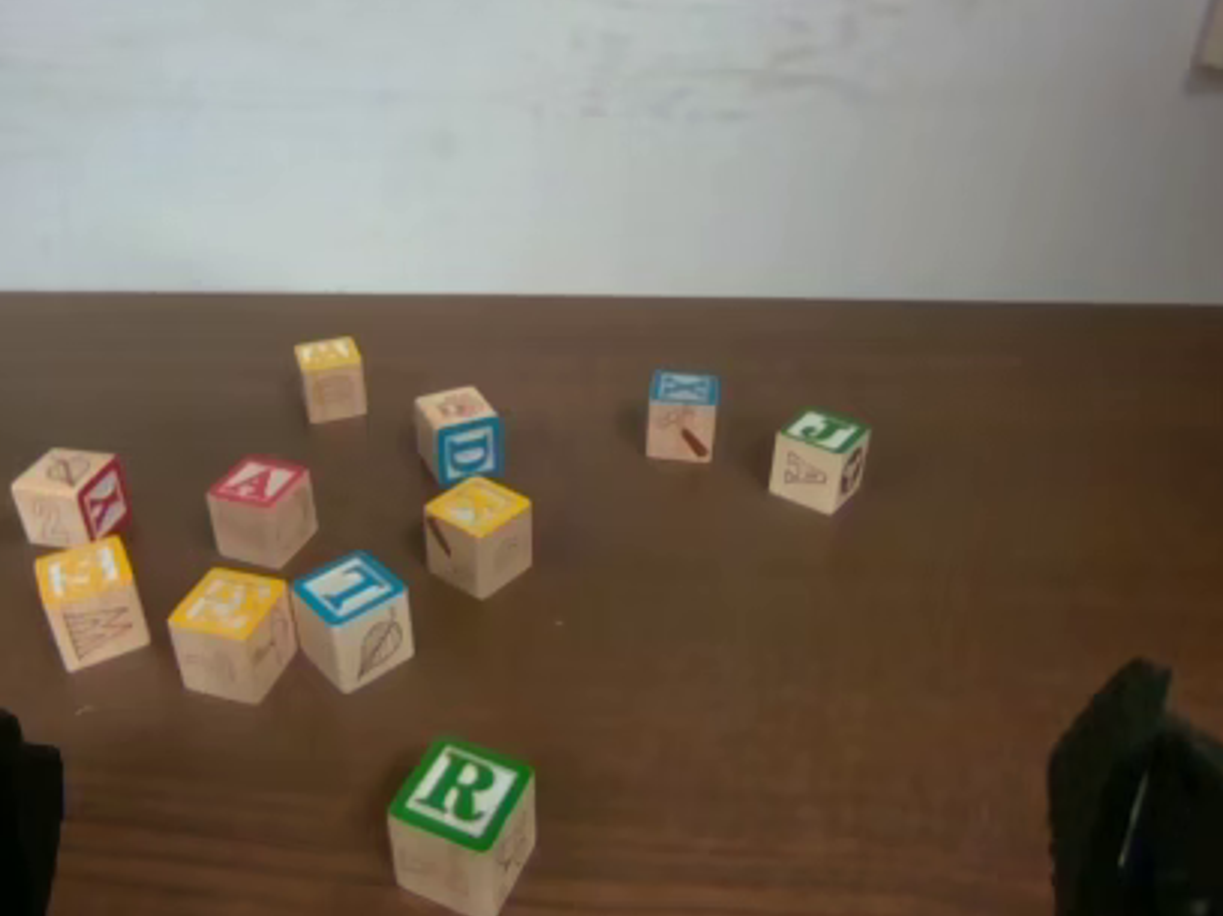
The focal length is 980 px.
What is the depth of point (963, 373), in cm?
52.5
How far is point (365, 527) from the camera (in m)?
0.420
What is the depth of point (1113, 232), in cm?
58.0
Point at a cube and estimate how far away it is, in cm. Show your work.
Pixel: (467, 797)
Edge pixels: (433, 898), (493, 751)
Size in pixels = sqrt((493 - 433)**2 + (898 - 751)**2) = 159 px
Actual size ~ 4.2 cm
Distance from the camera = focal length * actual size / size in pixels = 980 * 4.2 / 159 = 25.9 cm
